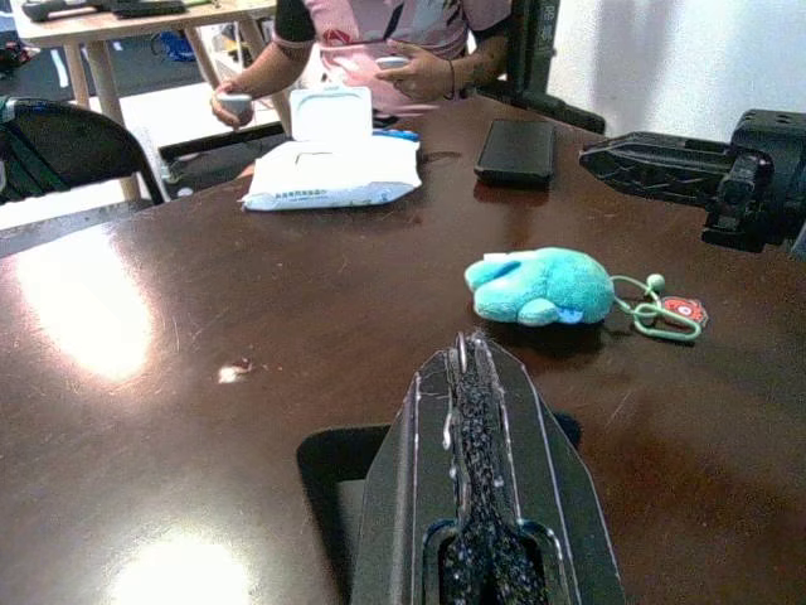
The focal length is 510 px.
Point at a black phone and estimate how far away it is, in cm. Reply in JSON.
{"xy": [516, 156], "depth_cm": 52.4}
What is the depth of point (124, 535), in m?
0.243
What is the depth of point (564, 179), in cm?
51.4
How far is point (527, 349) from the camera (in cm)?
33.1
